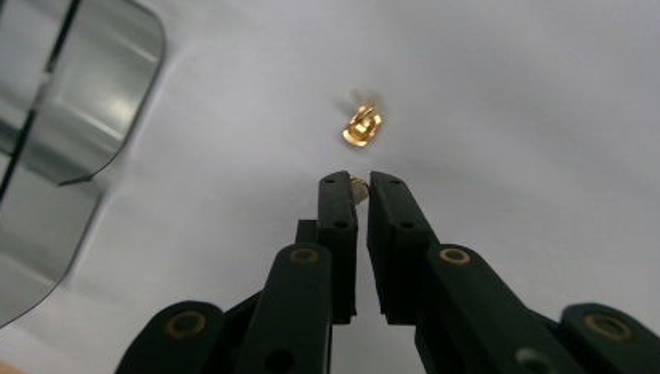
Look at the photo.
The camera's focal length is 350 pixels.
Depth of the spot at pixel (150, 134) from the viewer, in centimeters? 12.9 cm
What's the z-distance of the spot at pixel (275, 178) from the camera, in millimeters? 130 mm
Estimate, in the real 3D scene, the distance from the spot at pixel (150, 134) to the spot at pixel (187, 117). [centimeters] 1.6 cm
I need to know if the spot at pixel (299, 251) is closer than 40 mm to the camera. no
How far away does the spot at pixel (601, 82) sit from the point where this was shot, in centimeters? 11.7 cm
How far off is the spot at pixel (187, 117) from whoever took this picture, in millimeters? 127 mm
